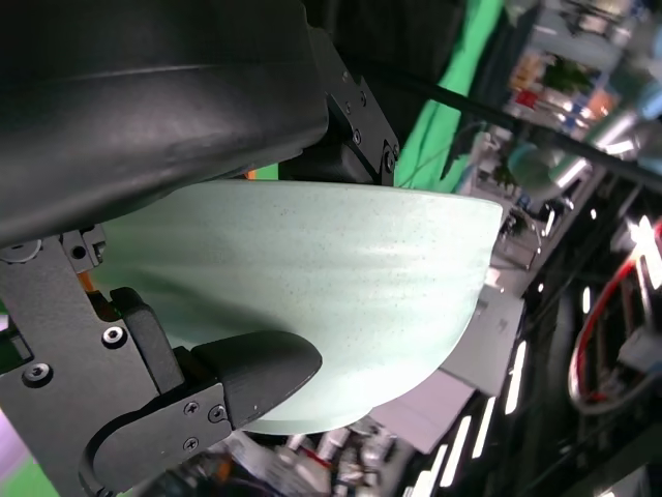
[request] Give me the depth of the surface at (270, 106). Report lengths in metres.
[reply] 0.062 m
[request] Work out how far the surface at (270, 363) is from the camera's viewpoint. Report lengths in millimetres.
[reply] 84 mm
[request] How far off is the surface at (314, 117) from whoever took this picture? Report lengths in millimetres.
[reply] 70 mm
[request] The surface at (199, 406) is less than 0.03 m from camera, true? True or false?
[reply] false
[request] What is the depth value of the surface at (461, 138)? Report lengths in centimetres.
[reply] 121.1 cm
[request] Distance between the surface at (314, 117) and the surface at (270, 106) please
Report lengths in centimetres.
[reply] 1.1 cm
